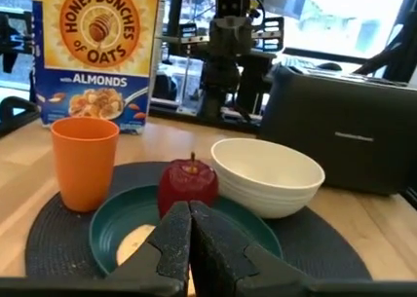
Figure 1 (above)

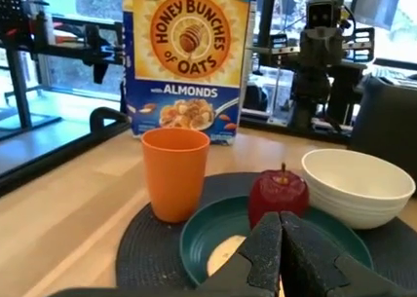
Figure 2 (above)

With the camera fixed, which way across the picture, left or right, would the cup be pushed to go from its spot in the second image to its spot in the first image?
left
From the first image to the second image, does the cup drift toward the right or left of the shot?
right
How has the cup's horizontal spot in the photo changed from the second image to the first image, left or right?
left
